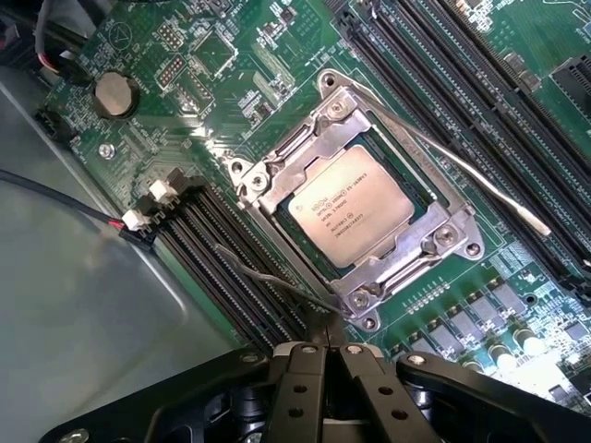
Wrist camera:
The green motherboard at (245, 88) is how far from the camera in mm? 163mm.
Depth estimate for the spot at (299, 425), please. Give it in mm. The depth is 71mm.
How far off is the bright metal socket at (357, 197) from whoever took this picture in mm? Depth: 152mm.
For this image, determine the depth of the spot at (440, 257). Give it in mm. 152mm from the camera.
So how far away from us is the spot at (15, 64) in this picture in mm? It's 160mm away.
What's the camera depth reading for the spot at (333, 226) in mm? Around 156mm.
